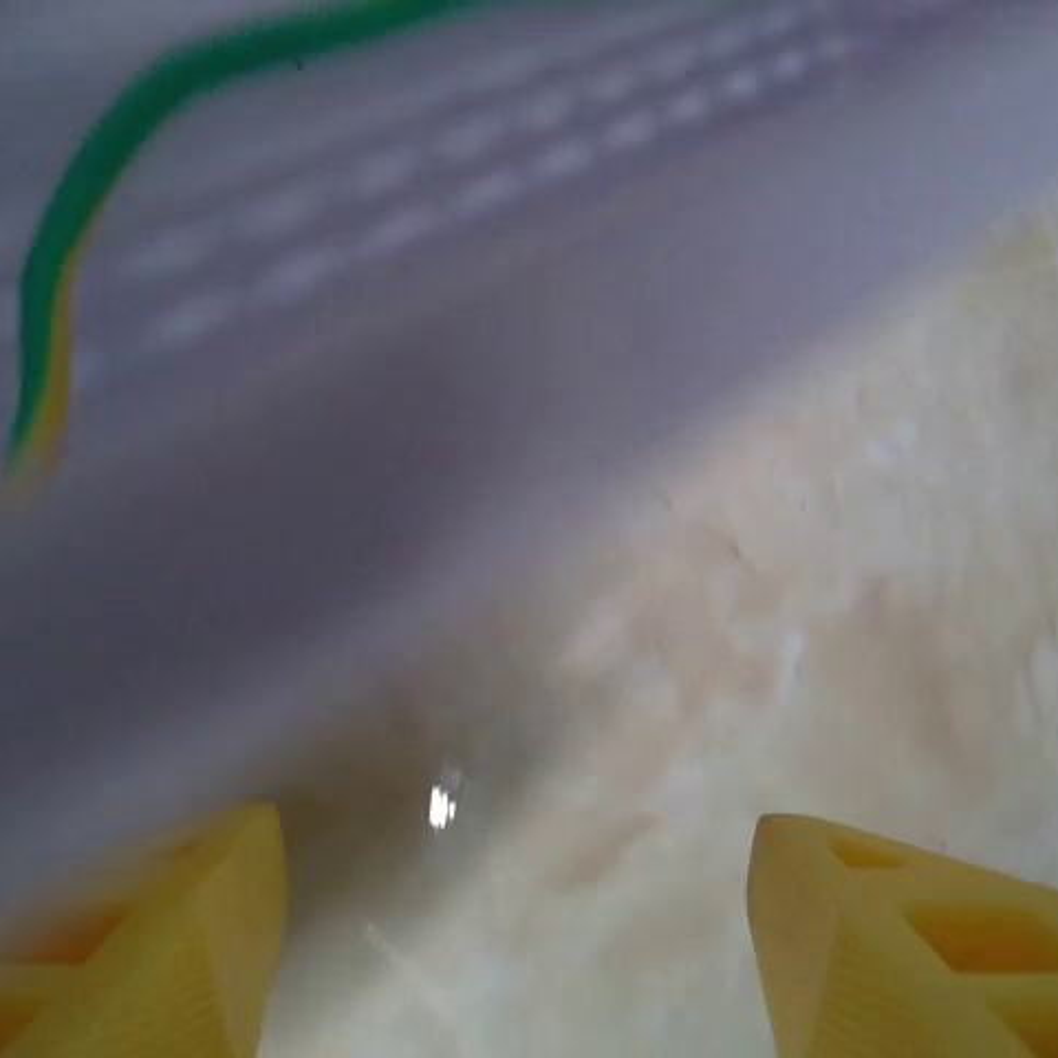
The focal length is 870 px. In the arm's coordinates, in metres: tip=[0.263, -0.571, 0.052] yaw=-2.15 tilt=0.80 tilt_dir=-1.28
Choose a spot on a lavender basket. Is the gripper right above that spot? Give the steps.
Lavender basket: at (483, 375)
Where the gripper would land: (401, 809)
Gap right in the image ≈ 0.011 m
Gap up in the image ≈ 0.062 m
Image right, in the arm's axes = (cos(yaw), sin(yaw)) = (cos(-2.15), sin(-2.15)) = (-0.547, -0.837)
Image up, in the arm's axes = (-sin(yaw), cos(yaw)) = (0.837, -0.547)
Move = gap right × image right + gap up × image up = 0.011 × (-0.547, -0.837) + 0.062 × (0.837, -0.547) = (0.046, -0.043) m
Target = tip + move = (0.263, -0.571) + (0.046, -0.043) = (0.309, -0.614) m
Distance to move = √(0.046² + (-0.043)²) = 0.063 m
Lined up (within 0.02 m)? 0.063 ≥ 0.02, so no
